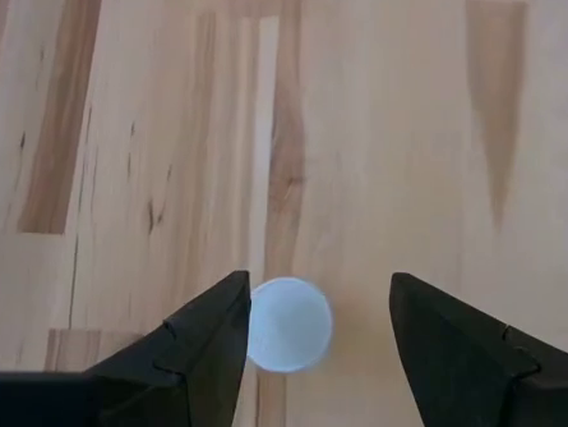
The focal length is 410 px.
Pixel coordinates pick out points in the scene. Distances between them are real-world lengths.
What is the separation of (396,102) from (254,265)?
0.10m

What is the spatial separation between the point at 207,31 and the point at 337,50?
6.4 centimetres

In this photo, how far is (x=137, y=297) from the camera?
0.590 feet

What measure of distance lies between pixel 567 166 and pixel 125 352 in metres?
0.21

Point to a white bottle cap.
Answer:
[287,325]

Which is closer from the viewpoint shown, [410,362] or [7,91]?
[410,362]

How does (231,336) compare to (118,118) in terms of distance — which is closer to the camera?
(231,336)

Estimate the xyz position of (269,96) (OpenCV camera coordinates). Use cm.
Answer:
(-0.7, -5.6, 19.8)

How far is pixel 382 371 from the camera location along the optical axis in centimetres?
17.6

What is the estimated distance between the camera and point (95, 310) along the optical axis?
7.03 inches

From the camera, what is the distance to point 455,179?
7.59 inches

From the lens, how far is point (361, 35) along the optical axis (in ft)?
0.67

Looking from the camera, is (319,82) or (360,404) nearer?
(360,404)

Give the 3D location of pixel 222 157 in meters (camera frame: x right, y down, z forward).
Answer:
(-0.028, -0.026, 0.192)

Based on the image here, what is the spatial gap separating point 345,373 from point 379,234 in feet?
0.21

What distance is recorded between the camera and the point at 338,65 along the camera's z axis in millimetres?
202

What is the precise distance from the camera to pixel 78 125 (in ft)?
0.64

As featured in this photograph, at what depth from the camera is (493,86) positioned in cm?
20.2
